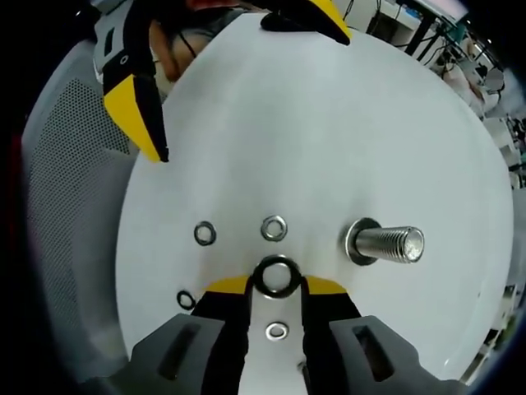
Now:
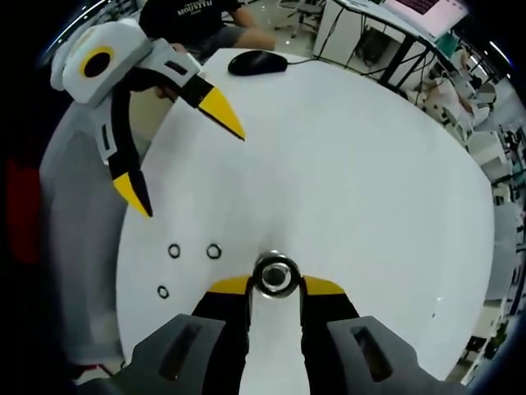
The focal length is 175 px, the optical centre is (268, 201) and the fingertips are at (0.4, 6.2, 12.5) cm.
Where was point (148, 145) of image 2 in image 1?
[166, 95]
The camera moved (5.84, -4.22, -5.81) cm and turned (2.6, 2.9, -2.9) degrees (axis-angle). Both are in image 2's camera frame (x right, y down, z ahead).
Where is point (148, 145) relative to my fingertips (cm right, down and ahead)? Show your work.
In image 1: (166, 95)
Lens distortion: too large to triangulate
Depth ≈ 21.9 cm
Right of the camera ≈ -19.2 cm
Down from the camera ≈ -8.9 cm
From the fingertips = (right, down, depth) − fingertips = (-19.2, -8.9, 21.9) − (0.4, 6.2, 12.5) = (-19.6, -15.1, 9.4) cm
Between the fingers? no
